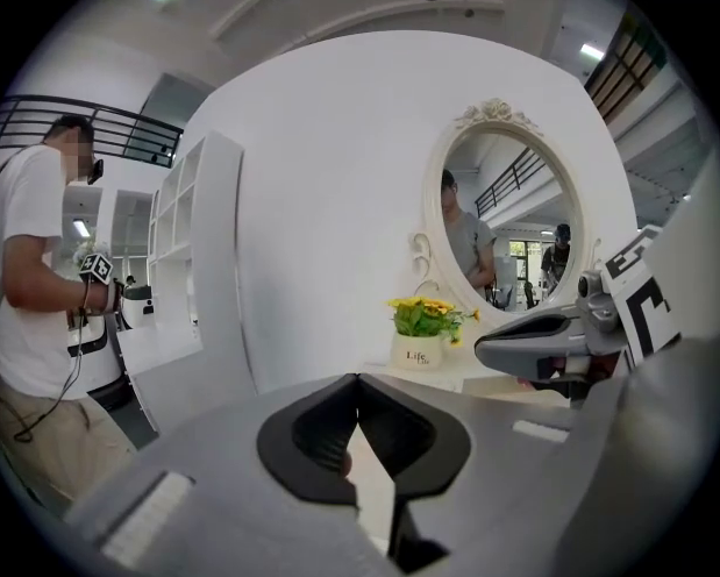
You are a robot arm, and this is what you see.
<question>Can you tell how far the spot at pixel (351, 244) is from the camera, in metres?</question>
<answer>0.580m.</answer>
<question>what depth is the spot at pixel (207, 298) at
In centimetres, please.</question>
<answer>68.4cm.</answer>
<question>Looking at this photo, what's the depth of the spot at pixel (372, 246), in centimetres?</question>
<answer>52.3cm.</answer>
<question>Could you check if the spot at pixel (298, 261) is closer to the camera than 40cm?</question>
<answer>Nope.</answer>
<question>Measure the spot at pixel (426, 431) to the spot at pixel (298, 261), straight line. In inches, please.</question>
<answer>27.6in.</answer>
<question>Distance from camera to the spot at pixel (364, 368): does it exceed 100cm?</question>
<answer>Nope.</answer>
